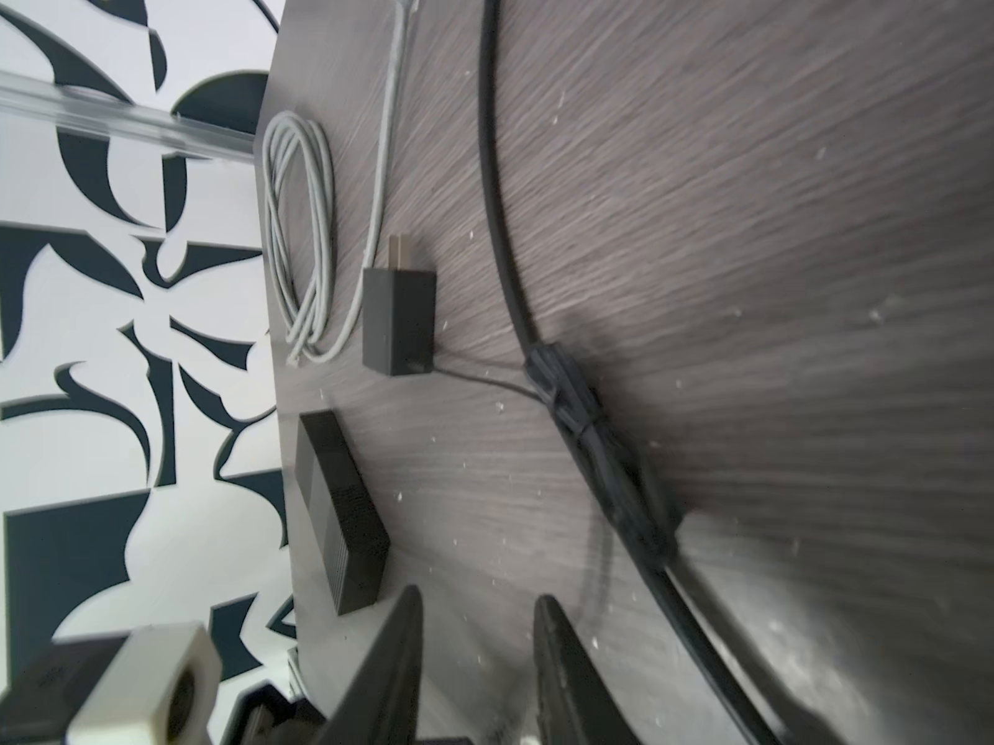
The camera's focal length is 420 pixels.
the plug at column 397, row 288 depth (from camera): 19.4 centimetres
